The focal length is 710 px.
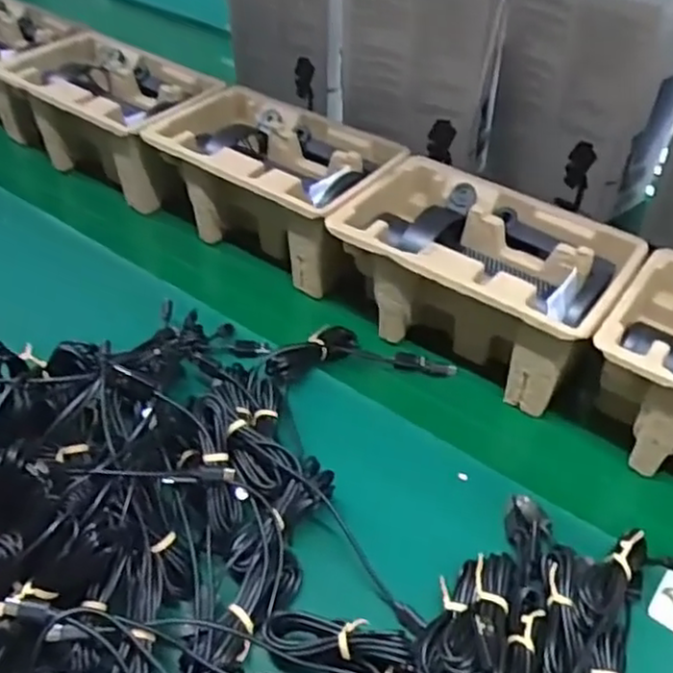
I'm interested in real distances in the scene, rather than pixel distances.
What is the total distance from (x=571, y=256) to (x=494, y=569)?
0.26 meters

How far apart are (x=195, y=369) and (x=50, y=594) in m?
0.22

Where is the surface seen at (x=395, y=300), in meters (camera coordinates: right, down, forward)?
(0.050, -0.031, 0.601)

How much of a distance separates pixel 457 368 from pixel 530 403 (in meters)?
0.07

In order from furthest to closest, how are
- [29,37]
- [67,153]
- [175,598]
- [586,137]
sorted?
1. [29,37]
2. [67,153]
3. [586,137]
4. [175,598]

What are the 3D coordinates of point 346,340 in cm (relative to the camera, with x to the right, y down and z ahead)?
(0.9, 0.4, 61.8)

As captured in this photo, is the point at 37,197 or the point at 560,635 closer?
the point at 560,635

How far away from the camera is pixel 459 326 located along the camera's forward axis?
60.8 centimetres

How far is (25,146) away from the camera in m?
0.83

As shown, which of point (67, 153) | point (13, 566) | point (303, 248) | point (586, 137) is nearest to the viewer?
point (13, 566)

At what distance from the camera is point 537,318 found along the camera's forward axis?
508 millimetres

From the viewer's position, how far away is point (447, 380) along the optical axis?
1.996ft

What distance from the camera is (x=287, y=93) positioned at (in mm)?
882

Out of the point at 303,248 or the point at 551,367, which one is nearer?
the point at 551,367

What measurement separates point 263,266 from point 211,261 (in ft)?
0.23

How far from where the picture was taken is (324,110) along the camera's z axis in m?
0.87

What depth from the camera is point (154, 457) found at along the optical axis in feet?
1.46

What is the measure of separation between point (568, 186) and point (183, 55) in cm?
74.1

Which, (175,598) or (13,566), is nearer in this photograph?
(13,566)

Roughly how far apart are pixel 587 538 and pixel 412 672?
0.16 m

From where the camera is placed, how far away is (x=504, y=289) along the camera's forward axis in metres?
0.52

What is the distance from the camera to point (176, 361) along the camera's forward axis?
56.2 centimetres

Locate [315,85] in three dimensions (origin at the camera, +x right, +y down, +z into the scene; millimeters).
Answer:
(-25, -304, 858)
